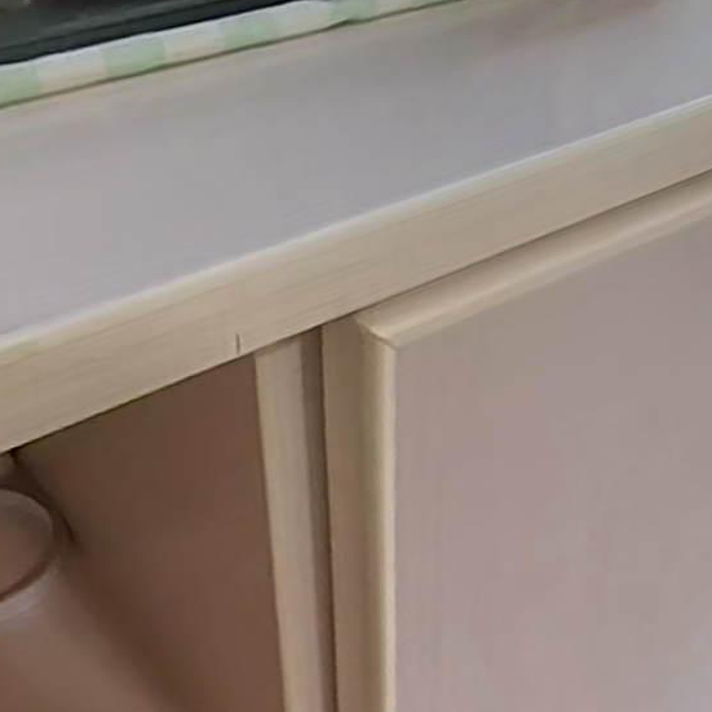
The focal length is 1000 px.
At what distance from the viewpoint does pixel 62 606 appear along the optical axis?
0.405 metres

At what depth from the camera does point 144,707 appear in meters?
0.368

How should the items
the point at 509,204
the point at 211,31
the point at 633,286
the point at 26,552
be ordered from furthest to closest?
the point at 633,286, the point at 26,552, the point at 211,31, the point at 509,204

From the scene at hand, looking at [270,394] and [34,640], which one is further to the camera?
[34,640]

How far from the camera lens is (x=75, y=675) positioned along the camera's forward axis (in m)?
0.381

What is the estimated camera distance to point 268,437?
226 millimetres

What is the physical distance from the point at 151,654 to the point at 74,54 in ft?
0.758

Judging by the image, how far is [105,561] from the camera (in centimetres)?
42.5

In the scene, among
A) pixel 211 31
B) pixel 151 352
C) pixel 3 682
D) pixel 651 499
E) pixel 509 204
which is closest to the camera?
pixel 151 352

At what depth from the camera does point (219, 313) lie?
0.581ft

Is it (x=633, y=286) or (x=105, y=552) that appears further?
(x=633, y=286)

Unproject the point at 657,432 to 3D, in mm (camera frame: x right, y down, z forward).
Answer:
(176, 45, 606)

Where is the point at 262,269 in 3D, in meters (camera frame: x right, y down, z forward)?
(-0.017, -0.015, 0.177)

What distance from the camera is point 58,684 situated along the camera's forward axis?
379 millimetres

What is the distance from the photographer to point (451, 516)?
718mm

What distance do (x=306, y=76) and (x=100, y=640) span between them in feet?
0.764

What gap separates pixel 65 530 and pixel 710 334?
346mm

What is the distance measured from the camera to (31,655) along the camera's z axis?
38.8cm

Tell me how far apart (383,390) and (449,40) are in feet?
0.588

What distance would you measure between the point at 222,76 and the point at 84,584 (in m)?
0.230

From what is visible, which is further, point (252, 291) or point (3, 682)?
point (3, 682)

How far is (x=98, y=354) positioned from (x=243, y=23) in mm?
159

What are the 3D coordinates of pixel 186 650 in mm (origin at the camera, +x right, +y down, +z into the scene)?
(-65, 113, 383)
